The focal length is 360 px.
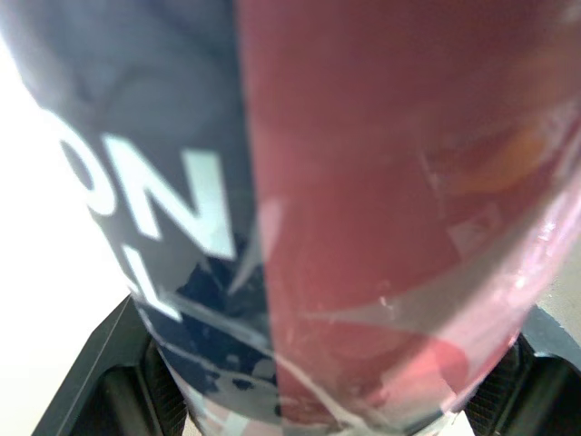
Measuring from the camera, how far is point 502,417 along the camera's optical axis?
0.07 metres

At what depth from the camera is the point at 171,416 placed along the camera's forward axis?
0.228ft

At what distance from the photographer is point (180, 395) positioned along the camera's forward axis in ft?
0.23

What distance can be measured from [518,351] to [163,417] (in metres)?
0.07

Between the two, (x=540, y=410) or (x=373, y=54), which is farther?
(x=540, y=410)

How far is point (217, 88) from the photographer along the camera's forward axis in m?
0.04

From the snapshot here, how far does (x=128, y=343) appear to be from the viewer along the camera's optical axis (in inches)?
2.50

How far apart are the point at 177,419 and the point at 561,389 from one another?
0.231ft

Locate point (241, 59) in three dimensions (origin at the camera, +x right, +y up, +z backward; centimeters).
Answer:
(-0.5, 1.6, -3.6)

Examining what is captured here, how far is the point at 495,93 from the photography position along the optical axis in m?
0.04

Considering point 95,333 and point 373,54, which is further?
point 95,333

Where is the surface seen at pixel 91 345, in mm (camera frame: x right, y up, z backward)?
(-36, -23, -64)

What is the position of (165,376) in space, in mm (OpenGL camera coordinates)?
(-23, -30, -66)

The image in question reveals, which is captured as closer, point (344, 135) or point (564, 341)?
point (344, 135)

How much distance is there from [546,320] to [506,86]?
48 millimetres

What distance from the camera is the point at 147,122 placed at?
4.1cm

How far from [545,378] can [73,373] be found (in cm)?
8.0

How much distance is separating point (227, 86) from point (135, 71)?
10mm

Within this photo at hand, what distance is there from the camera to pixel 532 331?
6.3cm

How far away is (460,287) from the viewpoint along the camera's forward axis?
5.3 centimetres
